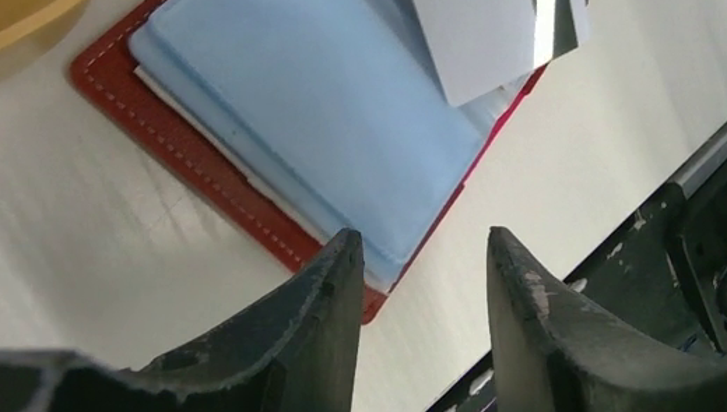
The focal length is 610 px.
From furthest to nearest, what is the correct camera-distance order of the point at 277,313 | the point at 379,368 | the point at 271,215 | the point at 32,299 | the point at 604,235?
1. the point at 604,235
2. the point at 379,368
3. the point at 271,215
4. the point at 32,299
5. the point at 277,313

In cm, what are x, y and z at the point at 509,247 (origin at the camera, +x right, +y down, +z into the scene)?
(3.1, 0.9, 12.5)

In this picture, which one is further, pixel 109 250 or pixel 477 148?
pixel 477 148

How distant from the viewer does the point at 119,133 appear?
15.3cm

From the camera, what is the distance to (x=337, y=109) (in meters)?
0.171

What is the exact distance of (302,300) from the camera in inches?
3.95

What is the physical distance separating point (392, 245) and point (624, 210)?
0.401 ft

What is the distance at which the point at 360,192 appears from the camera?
173 millimetres

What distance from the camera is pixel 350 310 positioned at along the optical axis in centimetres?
12.0

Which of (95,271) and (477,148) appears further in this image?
(477,148)

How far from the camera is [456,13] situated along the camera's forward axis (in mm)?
173

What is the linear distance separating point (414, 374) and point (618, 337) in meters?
0.119

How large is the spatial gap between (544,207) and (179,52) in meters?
0.139

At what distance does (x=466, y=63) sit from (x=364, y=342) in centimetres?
9.0

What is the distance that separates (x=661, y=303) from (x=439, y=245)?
12.3 cm

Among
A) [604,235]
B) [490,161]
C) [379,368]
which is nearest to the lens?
[379,368]

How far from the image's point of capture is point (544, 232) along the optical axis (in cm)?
22.2

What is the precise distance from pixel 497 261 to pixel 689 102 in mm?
209

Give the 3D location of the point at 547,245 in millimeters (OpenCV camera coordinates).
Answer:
(69, 15, 222)

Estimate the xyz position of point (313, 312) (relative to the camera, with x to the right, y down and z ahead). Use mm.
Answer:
(-7, 16, 95)

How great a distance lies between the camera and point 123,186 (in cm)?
15.3

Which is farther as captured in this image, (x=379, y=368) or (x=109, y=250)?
(x=379, y=368)

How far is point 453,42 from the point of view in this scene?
179mm
